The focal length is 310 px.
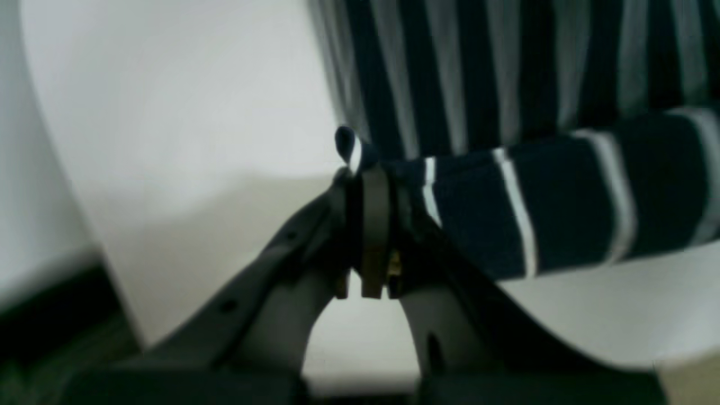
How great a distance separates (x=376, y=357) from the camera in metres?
0.228

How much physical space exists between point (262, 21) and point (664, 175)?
0.229m

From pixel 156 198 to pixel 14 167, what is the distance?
9.09 inches

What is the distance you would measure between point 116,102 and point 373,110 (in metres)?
0.231

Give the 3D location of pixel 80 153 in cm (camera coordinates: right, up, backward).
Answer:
(-27.5, 5.0, -29.1)

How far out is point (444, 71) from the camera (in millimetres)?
158

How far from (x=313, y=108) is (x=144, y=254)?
0.238 metres

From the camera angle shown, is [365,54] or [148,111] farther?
[148,111]

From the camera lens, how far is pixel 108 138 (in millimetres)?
271

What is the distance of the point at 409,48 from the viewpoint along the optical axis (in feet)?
0.527

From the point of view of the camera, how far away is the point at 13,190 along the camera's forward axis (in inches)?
13.64

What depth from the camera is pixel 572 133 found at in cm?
15.1

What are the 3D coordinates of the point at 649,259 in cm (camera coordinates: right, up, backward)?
(14.3, -2.7, -15.2)

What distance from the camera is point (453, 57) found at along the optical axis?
0.508ft

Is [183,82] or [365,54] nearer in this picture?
[365,54]

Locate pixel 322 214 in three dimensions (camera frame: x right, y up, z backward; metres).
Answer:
(-0.013, -0.003, -0.094)

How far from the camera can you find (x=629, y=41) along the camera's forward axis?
5.25 inches

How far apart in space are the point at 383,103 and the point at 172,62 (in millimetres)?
165

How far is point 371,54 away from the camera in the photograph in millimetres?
168

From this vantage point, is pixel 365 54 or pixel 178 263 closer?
pixel 365 54
